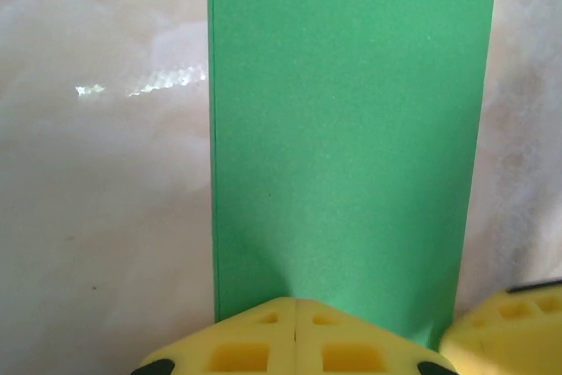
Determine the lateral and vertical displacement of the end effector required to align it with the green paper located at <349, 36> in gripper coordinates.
right 1.2 centimetres / up 6.1 centimetres
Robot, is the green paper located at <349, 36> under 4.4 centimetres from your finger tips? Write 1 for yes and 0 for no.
0
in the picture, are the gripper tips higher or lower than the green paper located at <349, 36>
lower
